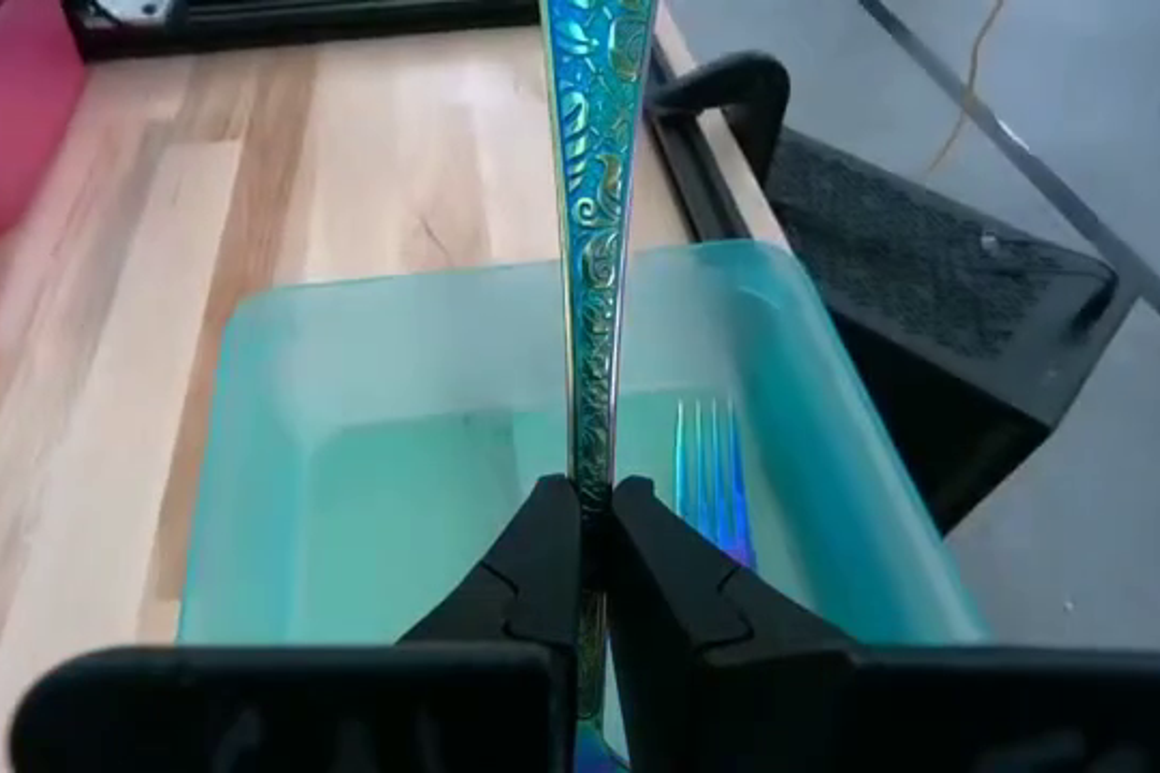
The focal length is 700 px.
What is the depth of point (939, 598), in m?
0.17
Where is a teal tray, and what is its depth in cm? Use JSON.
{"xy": [387, 439], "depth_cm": 27.3}
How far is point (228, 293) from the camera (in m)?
0.33
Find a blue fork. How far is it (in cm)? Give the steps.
Position in the image: (712, 492)
Endpoints: (675, 490), (741, 482)
Size in pixels = sqrt((741 - 675)**2 + (490 - 482)**2) = 66 px
Actual size ~ 2.4 cm
Distance = focal length * actual size / size in pixels = 700 * 2.4 / 66 = 25.5 cm
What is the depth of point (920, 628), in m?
0.18
